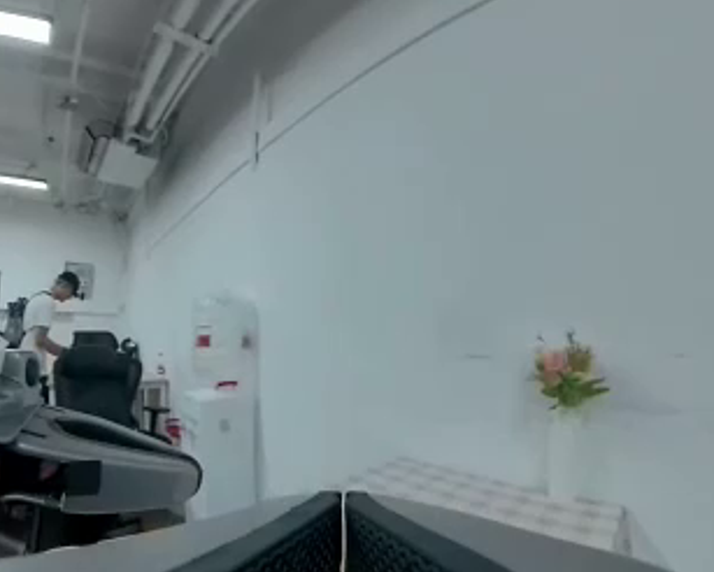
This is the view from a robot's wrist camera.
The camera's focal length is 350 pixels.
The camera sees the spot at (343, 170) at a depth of 1.31 metres.
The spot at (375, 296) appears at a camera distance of 1.13 metres.
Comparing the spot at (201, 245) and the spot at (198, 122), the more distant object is the spot at (198, 122).
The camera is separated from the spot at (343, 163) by 1.32 metres.
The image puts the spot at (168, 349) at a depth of 2.78 metres.
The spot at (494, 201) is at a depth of 0.86 metres.
